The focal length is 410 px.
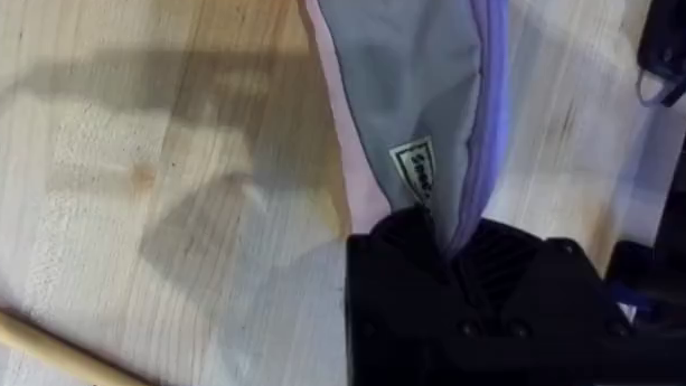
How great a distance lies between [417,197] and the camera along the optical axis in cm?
18.7

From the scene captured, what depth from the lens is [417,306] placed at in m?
0.13

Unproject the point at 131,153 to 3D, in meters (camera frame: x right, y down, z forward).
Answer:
(-0.106, -0.020, 0.203)

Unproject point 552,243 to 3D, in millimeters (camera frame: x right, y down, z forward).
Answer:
(81, 20, 159)

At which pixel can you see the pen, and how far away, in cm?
(52, 351), 19.5 cm

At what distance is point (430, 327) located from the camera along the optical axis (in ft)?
0.40

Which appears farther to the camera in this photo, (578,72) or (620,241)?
(620,241)

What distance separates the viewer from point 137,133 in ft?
0.67

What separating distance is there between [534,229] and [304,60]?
0.627ft

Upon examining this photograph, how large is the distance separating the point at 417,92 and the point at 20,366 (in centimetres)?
23.1

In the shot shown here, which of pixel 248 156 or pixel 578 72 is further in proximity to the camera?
pixel 578 72

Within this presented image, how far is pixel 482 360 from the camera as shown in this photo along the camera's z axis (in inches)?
4.11

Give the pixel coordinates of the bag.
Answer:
(415,92)

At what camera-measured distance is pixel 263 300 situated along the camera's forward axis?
0.23 metres

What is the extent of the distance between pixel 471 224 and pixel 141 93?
0.17 m

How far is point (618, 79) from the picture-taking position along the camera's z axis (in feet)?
0.96

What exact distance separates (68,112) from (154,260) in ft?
0.27

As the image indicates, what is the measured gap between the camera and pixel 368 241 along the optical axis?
0.514ft

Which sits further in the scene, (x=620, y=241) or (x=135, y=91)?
(x=620, y=241)
